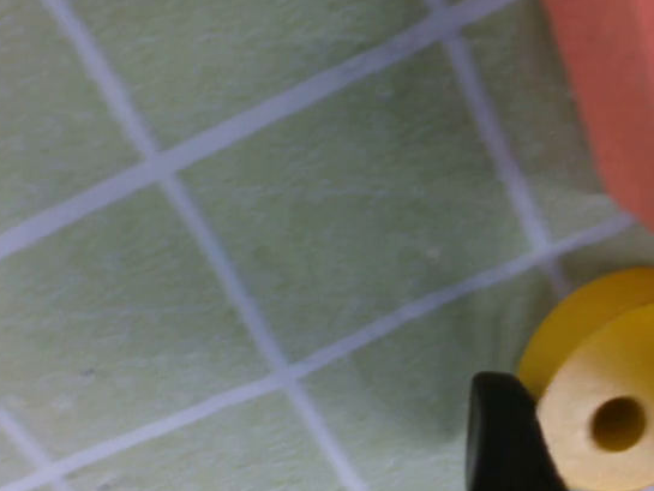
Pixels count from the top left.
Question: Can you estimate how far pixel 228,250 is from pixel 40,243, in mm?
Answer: I'd say 32 mm.

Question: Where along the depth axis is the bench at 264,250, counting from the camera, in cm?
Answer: It's 12.6 cm away.

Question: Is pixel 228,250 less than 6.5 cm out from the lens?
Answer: no

